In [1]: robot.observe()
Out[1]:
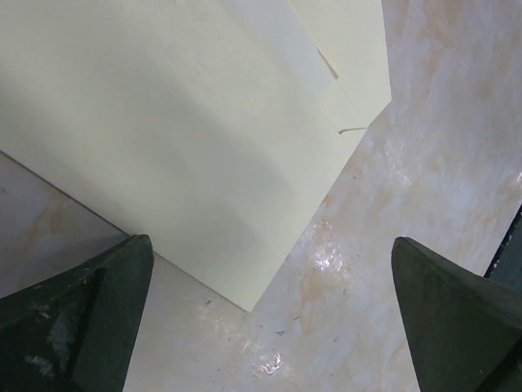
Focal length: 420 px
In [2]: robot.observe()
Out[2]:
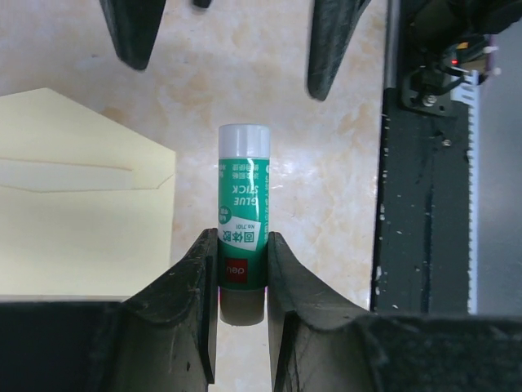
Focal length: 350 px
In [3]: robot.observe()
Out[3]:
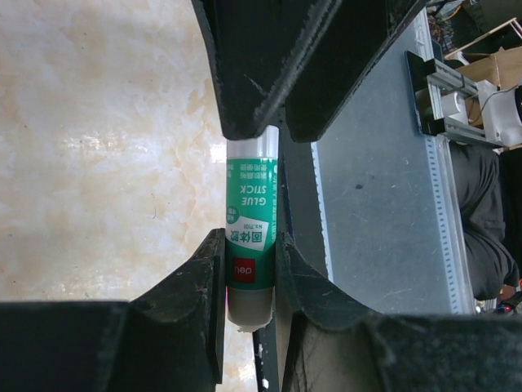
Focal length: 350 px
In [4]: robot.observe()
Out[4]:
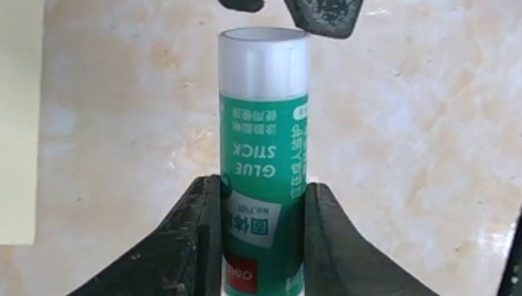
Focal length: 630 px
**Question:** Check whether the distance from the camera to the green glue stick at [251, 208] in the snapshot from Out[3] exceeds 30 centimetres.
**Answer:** No.

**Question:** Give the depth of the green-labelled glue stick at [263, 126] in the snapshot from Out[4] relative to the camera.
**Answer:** Roughly 12.9 centimetres.

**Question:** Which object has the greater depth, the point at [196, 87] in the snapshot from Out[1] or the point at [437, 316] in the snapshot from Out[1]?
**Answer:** It's the point at [196, 87] in the snapshot from Out[1].

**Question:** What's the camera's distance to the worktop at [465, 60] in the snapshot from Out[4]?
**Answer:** Looks like 32.8 centimetres.

